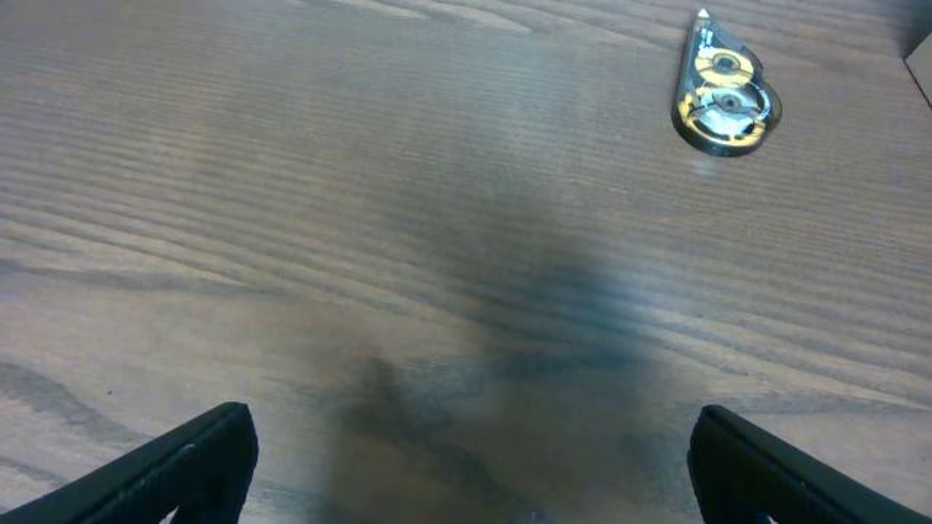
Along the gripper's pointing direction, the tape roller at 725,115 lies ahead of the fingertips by 6 inches.
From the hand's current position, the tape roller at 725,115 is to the right.
